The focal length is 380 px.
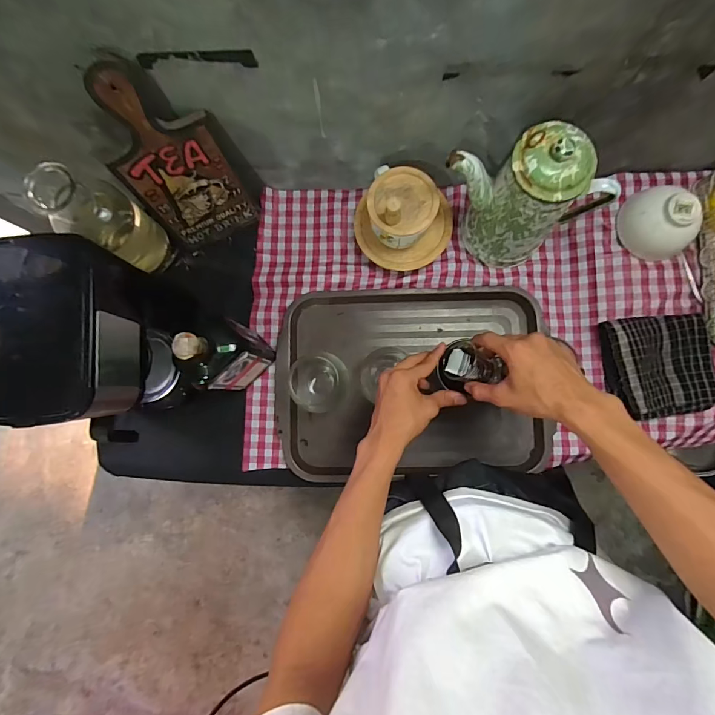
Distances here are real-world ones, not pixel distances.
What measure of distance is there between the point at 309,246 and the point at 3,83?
409 mm

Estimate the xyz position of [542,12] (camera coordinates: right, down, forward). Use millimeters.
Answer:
(169, -315, 351)

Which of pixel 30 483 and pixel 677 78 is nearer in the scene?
pixel 677 78

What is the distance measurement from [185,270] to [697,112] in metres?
0.750

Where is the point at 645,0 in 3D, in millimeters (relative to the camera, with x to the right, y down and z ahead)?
(257, -318, 344)

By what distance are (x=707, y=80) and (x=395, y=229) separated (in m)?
0.376

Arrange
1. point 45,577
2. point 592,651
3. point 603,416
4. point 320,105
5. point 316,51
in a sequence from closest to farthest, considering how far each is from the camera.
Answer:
1. point 592,651
2. point 603,416
3. point 316,51
4. point 320,105
5. point 45,577

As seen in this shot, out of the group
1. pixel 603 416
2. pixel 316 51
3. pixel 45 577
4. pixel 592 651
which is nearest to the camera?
pixel 592 651

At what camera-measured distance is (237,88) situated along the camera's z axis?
0.442 metres

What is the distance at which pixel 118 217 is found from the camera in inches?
21.79

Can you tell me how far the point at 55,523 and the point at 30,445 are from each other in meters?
0.273

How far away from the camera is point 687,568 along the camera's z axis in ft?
1.000

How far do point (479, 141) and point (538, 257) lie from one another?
0.682ft

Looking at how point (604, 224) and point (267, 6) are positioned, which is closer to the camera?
point (267, 6)

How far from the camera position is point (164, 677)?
1.161 metres

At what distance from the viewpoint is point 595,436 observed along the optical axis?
13.60 inches

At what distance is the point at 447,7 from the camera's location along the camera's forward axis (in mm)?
350

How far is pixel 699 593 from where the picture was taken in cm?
30.4

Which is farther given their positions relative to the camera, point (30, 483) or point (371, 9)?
point (30, 483)

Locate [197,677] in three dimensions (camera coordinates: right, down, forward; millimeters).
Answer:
(-496, 989, 1159)

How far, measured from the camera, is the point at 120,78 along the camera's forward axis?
1.315 ft

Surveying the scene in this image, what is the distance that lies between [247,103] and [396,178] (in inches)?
8.36

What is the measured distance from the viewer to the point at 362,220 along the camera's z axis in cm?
61.3
